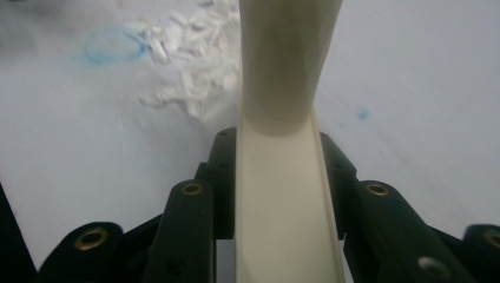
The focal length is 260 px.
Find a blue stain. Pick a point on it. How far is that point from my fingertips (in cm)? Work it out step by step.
Where the fingertips would meet: pixel (269, 156), depth ~ 11.2 cm
Blue stain: pixel (111, 47), depth ~ 21.1 cm
Forward = object depth - fingertip depth = 21.1 - 11.2 = 9.9 cm
Right of the fingertips ~ -12.3 cm
Down from the fingertips ~ -8.4 cm
Total distance = sqrt(forward**2 + right**2 + down**2) = sqrt(9.9**2 + (-12.3)**2 + (-8.4)**2) = 17.9 cm
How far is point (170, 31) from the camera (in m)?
0.224
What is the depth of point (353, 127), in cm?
19.4
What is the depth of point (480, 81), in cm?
23.1
